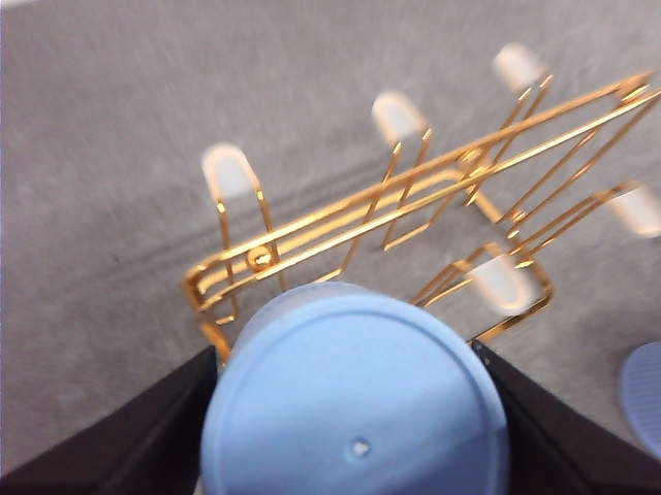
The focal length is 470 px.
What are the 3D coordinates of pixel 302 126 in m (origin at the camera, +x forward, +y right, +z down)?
(0.397, -0.035, -0.102)

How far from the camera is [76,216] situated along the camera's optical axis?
339 millimetres

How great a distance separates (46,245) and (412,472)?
32.7 cm

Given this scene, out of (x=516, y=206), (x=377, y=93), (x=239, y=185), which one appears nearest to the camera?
(x=239, y=185)

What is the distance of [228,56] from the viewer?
42.0 cm

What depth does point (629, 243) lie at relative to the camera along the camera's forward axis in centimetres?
38.4

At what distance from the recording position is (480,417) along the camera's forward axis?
0.295 feet

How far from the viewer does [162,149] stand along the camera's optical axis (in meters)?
0.37

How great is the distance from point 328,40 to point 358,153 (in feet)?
0.43

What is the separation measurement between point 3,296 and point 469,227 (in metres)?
0.33

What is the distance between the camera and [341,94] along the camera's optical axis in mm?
417

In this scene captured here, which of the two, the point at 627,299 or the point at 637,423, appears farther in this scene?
the point at 627,299

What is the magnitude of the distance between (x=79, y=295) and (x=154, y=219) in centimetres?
7.2

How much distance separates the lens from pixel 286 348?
0.09 metres

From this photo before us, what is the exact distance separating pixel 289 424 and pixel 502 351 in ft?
0.92

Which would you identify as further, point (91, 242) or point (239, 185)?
point (91, 242)

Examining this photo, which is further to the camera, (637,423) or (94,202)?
(94,202)

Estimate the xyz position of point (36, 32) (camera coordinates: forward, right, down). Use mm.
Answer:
(406, -266, -186)

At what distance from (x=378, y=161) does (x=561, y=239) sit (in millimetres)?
160

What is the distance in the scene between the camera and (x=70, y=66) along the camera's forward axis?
1.293ft

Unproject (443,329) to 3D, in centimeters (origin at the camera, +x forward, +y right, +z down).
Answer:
(9.0, 1.9, 1.6)

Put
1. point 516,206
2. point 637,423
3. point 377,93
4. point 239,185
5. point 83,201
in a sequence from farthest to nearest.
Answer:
point 377,93, point 516,206, point 83,201, point 637,423, point 239,185

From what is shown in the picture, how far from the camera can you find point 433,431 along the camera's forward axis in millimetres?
89
